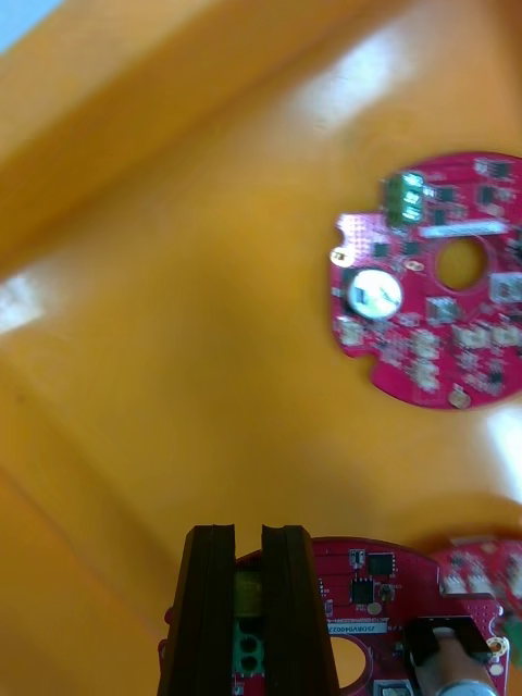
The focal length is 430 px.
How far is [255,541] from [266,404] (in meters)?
0.078

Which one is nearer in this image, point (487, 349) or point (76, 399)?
point (487, 349)

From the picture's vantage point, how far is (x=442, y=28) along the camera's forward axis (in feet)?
0.434

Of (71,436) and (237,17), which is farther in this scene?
(71,436)

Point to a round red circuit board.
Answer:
[369, 598]

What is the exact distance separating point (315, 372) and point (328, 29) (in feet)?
0.388

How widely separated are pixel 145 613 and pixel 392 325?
0.204 metres

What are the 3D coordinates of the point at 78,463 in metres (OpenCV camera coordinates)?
(-0.080, 0.059, 0.198)

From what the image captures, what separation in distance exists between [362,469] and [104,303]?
13.2 cm

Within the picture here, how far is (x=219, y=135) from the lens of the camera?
0.477 feet

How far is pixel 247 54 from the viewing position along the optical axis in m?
0.133

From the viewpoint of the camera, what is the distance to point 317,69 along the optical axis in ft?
0.450

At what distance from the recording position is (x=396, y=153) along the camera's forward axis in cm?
14.5

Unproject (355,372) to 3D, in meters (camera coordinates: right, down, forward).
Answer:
(0.042, 0.014, 0.174)

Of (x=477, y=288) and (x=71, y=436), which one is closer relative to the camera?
(x=477, y=288)

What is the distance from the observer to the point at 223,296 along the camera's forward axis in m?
0.165

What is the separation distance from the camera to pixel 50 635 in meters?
0.204

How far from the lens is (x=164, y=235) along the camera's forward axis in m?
0.158
